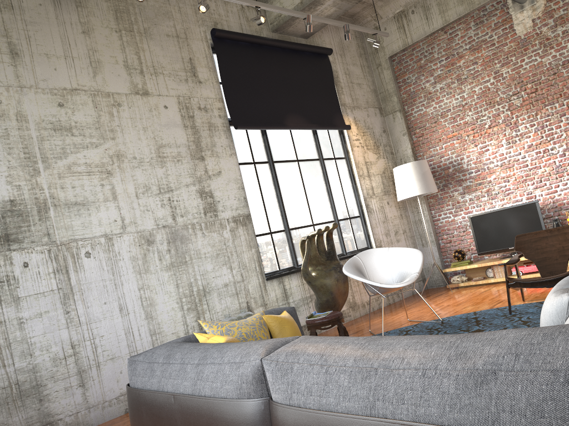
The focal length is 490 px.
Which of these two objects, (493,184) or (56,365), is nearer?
(56,365)

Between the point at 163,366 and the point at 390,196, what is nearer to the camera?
the point at 163,366

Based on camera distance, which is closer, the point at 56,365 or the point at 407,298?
the point at 56,365

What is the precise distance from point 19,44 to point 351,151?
17.0ft

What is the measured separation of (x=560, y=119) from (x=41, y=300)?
730 centimetres

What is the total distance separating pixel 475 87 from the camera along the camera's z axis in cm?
815

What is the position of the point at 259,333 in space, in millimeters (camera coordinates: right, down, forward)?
(-156, 662, 3104)

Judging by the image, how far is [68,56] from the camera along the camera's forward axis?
545 cm

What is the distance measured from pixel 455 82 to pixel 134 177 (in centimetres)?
569

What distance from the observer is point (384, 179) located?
8.92 m

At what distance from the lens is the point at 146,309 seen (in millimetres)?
5458

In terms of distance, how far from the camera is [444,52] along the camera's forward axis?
846cm

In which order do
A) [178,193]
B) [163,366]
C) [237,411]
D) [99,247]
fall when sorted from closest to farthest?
1. [237,411]
2. [163,366]
3. [99,247]
4. [178,193]

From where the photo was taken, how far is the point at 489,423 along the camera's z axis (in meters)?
1.21

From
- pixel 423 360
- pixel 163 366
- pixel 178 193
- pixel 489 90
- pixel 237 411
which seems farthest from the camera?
pixel 489 90

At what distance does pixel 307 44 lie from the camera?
8.26 metres

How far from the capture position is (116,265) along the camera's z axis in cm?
533

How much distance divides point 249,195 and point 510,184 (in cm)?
427

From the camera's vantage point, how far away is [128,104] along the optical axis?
5820 millimetres

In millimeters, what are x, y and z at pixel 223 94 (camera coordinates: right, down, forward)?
(-867, -1908, 6957)

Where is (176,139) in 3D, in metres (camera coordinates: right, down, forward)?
(-1.35, -1.12, 6.16)

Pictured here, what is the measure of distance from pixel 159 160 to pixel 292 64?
3070 millimetres

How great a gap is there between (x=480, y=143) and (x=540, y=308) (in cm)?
367
